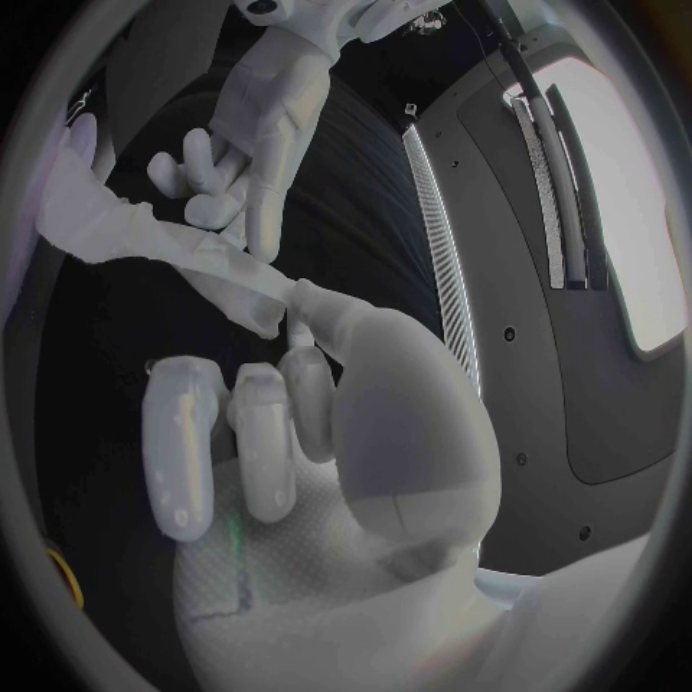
### Work out which of point (180, 327) and point (336, 193) is closer to the camera.
point (180, 327)

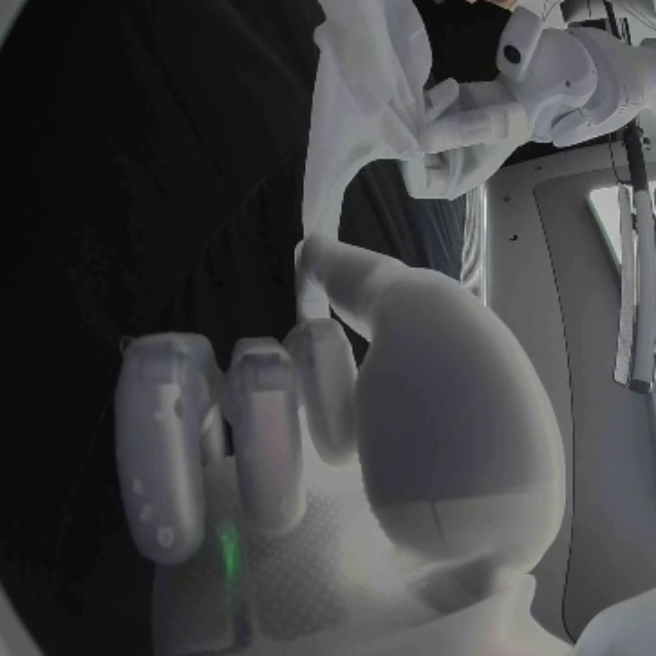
### Work out which of point (188, 136) and point (432, 208) is closer to the camera.
point (188, 136)

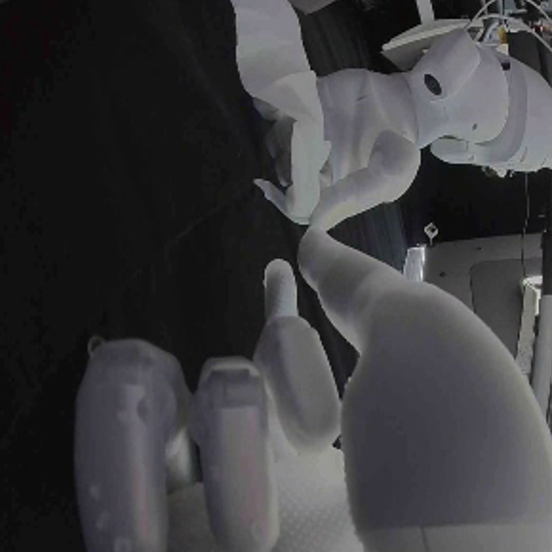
### Work out which of point (547, 271) and point (174, 113) is closer to the camera.
point (547, 271)

